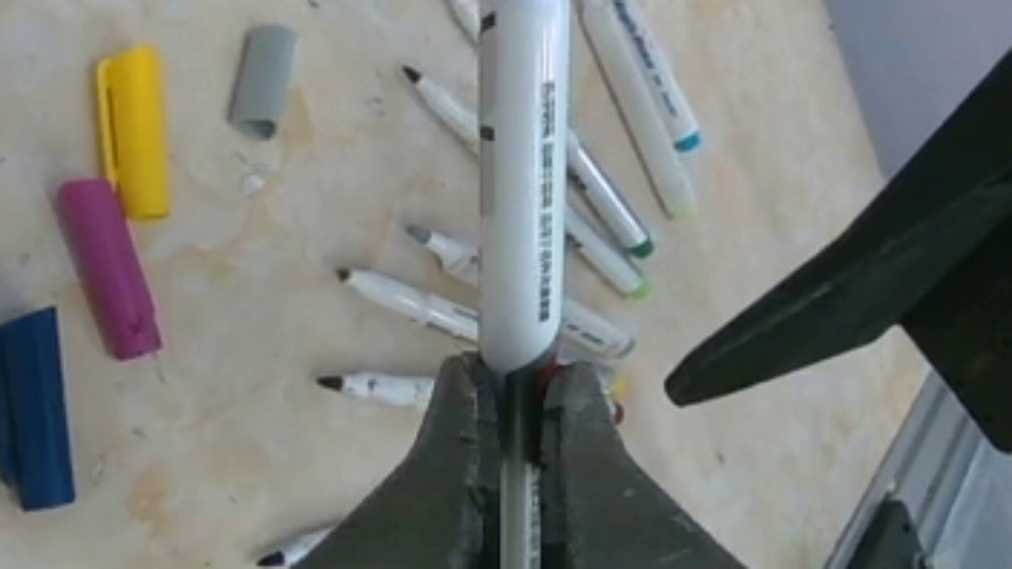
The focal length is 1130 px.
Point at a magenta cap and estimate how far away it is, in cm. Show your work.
Pixel: (116, 285)
Edge pixels: (80, 178), (139, 355)
Size in the image = √((139 − 80)² + (355 − 178)²) = 187 px
Actual size ≈ 4.2 cm
Distance = focal length × actual size / size in the image = 1130 × 4.2 / 187 = 25.4 cm
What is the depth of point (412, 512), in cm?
9.3
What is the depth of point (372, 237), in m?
0.33
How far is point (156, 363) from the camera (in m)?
0.27
